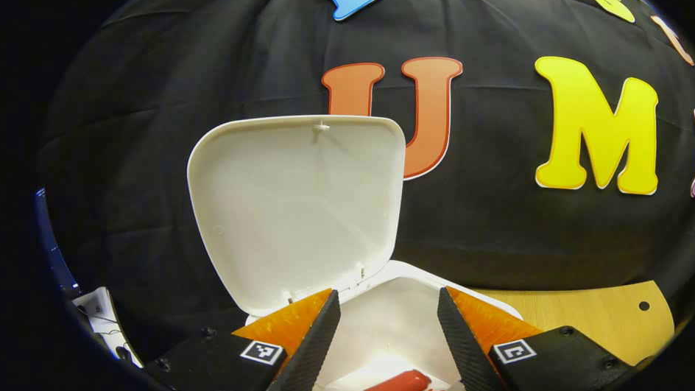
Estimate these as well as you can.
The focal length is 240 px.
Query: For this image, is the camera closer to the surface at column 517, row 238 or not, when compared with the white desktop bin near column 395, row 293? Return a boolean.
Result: False
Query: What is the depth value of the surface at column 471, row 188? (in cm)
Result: 39.0
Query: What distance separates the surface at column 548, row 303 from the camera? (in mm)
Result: 363
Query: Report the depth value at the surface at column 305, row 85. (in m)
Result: 0.507
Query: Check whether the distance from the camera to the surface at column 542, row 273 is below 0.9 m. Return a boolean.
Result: True
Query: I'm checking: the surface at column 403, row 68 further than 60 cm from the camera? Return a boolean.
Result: False
